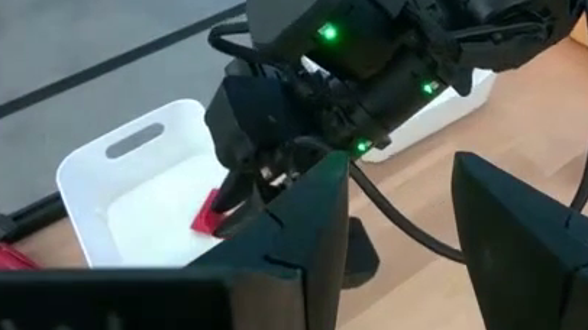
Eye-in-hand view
Prompt: lateral delta fingertips to the small red eraser at (203,227)
In cm, please.
Response: 15.5 centimetres to the left

Prompt: how far do the fingers have to go forward to get to the small red eraser at (203,227)
In cm, please.
Response: 27.8 centimetres

Prompt: Which one, up or down in the camera frame, makes the tool point straight at the small red eraser at (203,227)?
Response: down

